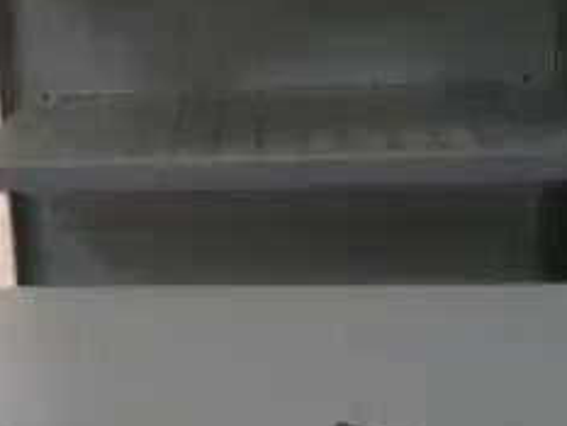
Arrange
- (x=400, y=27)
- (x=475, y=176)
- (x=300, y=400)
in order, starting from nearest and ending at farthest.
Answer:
(x=300, y=400) < (x=475, y=176) < (x=400, y=27)

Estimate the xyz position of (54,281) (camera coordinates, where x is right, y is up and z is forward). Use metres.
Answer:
(-0.423, -0.125, 1.440)

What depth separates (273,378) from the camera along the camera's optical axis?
1.303 feet

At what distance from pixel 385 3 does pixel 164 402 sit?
1.073m

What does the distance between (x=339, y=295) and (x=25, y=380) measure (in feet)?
0.640

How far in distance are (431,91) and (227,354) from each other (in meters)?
0.983

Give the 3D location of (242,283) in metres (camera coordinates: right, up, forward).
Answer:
(-0.079, -0.128, 1.450)

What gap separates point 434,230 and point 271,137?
0.424 meters

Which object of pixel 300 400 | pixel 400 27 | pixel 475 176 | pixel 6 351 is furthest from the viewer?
pixel 400 27

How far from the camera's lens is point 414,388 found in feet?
1.286

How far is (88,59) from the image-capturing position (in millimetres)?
1354

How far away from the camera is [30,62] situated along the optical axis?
1.351 metres

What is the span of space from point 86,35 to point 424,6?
0.547m

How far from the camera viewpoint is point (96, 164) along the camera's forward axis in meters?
1.033

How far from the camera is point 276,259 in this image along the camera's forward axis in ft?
4.714

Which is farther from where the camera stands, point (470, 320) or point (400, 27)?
point (400, 27)

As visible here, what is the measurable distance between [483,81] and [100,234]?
27.13 inches

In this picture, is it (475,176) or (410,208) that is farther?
(410,208)

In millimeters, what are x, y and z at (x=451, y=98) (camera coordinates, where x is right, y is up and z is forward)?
(248, 171, 1300)

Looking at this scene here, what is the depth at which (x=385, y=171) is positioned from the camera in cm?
103.6

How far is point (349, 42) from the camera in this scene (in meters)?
1.359

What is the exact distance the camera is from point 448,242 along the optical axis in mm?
1431
